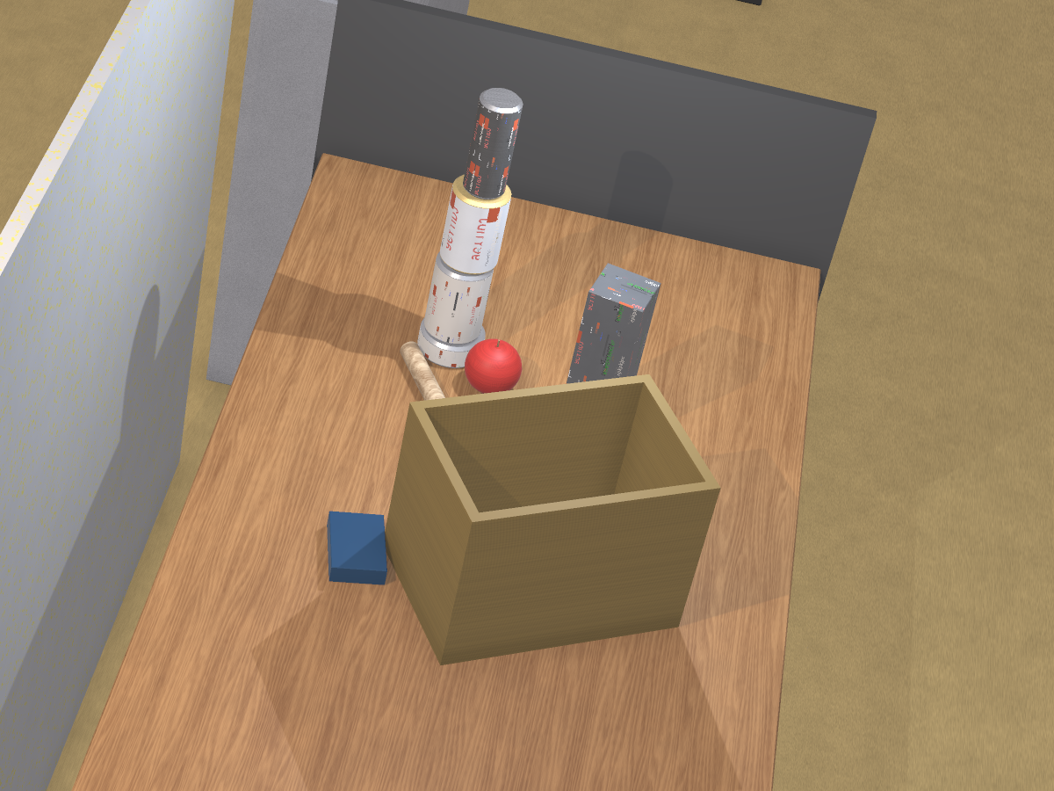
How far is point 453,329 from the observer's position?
10.413ft

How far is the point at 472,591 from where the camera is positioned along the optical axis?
2737 millimetres

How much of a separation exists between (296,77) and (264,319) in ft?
2.091

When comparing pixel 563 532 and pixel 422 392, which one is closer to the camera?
pixel 563 532

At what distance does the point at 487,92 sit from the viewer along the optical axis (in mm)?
3006

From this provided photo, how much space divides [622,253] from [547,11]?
186.4cm

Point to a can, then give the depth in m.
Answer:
(492, 143), 3.012 m

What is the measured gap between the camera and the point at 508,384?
315.5cm

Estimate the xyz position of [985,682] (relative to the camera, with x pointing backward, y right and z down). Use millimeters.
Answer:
(-3895, 715, 448)

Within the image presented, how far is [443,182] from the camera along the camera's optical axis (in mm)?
3533

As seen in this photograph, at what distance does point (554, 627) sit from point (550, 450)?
217 millimetres

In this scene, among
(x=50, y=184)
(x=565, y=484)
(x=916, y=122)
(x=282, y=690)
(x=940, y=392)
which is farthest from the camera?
(x=916, y=122)

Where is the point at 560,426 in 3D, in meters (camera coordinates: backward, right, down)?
(-2.899, 0.039, 0.036)

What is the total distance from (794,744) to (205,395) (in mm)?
1126

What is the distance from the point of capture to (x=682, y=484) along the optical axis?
284.0 cm

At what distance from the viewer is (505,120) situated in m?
2.992

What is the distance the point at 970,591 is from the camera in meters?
4.054

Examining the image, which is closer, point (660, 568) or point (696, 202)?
point (660, 568)
